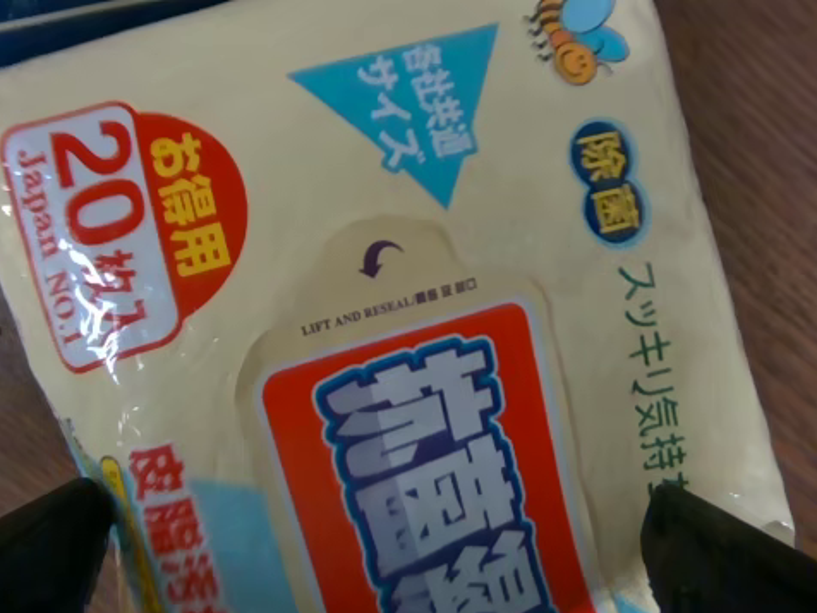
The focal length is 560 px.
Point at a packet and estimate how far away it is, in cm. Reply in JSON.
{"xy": [340, 215], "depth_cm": 8.6}
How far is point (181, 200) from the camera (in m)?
0.083
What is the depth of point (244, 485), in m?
0.083
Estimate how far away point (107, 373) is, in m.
0.082
